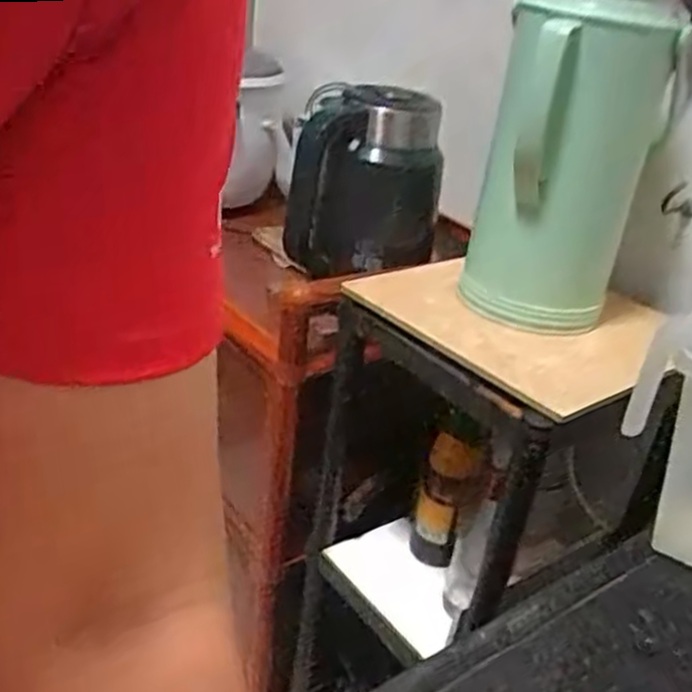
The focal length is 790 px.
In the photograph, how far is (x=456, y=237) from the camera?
105.4 cm

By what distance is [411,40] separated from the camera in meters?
1.08

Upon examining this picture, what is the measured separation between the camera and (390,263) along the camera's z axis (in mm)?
910

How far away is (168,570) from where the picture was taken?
254 millimetres

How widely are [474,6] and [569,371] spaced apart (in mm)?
543

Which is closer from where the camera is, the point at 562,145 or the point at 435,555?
the point at 562,145

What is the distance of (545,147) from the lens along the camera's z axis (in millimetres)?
708

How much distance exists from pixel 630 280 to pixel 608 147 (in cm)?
19.8

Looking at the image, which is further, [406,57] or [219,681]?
[406,57]

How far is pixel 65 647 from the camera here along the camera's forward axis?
0.25m

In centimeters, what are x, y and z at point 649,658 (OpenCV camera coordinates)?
(17.5, 18.1, 44.8)

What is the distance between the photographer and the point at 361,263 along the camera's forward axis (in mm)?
943

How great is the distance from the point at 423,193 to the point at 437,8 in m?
0.32

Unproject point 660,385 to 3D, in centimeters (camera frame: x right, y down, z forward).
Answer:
(20.2, 2.5, 50.3)

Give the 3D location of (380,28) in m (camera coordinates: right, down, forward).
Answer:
(0.047, -0.434, 1.099)

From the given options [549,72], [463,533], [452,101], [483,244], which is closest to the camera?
[549,72]

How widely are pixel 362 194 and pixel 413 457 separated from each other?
0.33 meters

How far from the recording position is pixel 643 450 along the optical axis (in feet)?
1.74

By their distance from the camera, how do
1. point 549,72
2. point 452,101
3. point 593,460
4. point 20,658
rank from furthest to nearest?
1. point 452,101
2. point 549,72
3. point 593,460
4. point 20,658

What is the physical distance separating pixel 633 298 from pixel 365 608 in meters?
0.48

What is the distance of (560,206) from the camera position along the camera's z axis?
0.73 m

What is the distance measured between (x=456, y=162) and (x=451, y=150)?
0.058ft

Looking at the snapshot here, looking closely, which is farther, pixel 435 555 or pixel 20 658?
pixel 435 555
